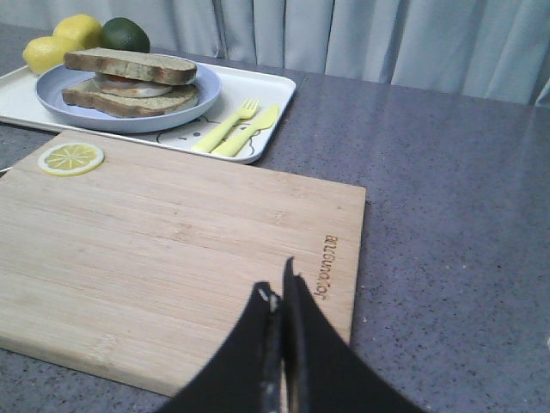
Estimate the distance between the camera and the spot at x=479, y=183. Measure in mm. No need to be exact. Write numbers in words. four hundred seventy-four millimetres
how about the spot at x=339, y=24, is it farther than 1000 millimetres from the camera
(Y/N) N
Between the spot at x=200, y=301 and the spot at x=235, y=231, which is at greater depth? the spot at x=235, y=231
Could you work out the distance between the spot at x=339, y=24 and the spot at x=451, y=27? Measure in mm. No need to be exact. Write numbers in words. one hundred sixty-nine millimetres
